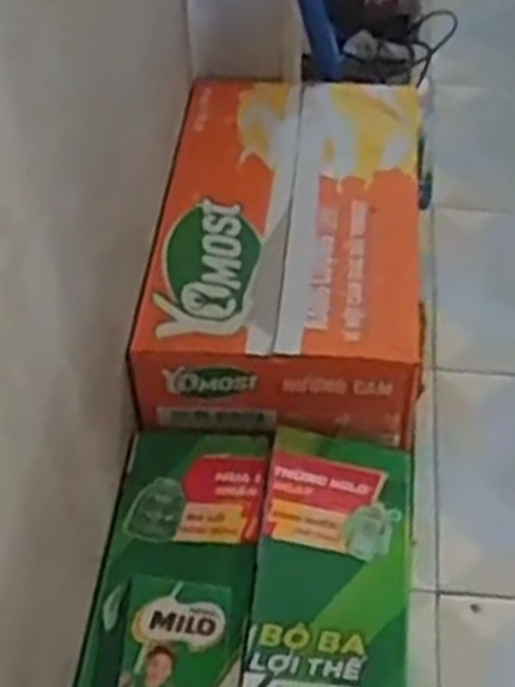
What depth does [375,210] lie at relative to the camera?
42.49 inches

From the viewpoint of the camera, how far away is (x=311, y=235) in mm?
1066

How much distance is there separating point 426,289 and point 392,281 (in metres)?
0.793

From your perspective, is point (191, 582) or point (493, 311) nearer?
point (191, 582)

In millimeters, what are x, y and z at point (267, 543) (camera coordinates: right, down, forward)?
(9, 166, 900)

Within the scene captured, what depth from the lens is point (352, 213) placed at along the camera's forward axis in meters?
1.073

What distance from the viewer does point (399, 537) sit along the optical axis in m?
0.941

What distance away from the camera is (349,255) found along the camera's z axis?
104.5cm

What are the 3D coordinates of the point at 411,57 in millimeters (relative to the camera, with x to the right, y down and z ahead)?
(219, -407, 1475)

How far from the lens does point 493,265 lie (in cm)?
189.1

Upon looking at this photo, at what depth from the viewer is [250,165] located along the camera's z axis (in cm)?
111.2

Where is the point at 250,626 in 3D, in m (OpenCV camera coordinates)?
(-0.005, 0.224, 0.861)

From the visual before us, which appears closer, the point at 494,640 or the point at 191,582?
the point at 191,582

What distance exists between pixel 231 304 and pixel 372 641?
329 mm

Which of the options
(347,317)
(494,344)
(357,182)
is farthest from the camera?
(494,344)

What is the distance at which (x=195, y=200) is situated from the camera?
3.593ft

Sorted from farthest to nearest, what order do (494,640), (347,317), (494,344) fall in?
(494,344)
(494,640)
(347,317)

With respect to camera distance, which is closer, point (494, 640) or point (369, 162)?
point (369, 162)

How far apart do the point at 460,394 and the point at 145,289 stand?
88.0cm

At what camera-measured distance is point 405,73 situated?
4.868 feet

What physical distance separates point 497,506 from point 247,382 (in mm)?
812

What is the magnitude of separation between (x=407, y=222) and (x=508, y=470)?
2.368ft

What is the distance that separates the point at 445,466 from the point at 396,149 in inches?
27.20
